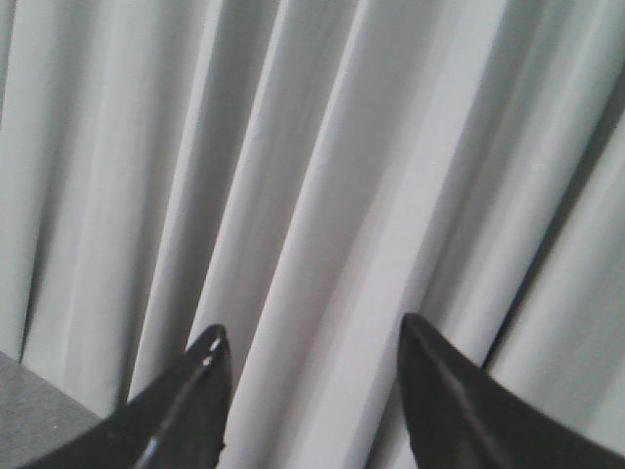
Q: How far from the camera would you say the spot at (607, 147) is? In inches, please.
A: 17.9 in.
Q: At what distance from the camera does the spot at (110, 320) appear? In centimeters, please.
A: 68.2 cm.
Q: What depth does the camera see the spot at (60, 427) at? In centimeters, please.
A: 66.1 cm.
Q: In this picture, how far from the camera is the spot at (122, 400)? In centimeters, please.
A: 71.1 cm.
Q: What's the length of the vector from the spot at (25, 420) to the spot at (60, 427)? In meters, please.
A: 0.045 m.
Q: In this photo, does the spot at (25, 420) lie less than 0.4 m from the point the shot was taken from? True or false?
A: False.
